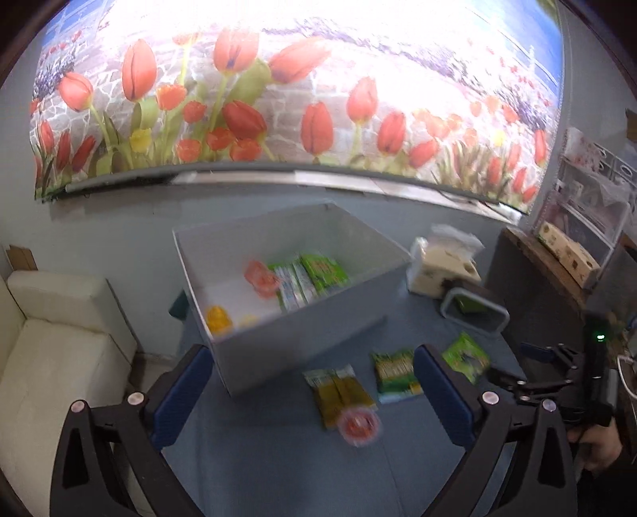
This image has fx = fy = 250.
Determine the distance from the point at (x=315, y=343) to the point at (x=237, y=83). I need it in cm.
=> 43.0
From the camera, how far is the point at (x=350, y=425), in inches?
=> 8.8
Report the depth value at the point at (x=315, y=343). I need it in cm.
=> 29.8
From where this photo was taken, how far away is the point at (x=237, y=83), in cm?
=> 30.5
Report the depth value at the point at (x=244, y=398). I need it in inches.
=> 10.2
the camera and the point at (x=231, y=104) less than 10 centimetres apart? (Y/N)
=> N.
